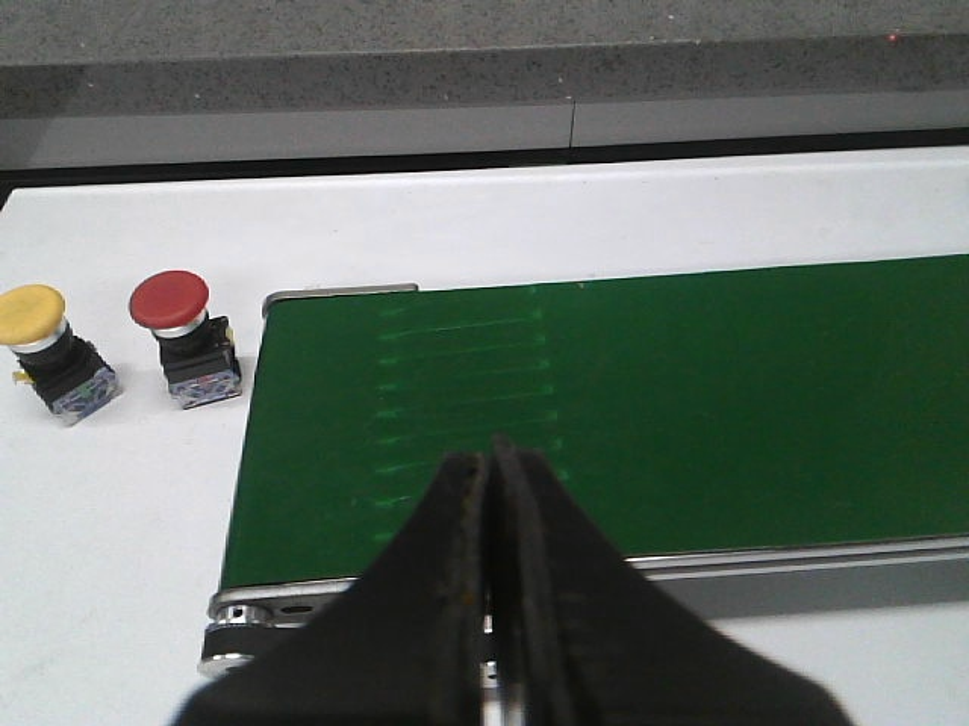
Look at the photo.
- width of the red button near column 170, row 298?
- 3.7 centimetres.
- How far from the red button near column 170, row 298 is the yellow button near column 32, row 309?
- 6.6 centimetres.
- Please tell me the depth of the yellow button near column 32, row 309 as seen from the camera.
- 37.0 centimetres.
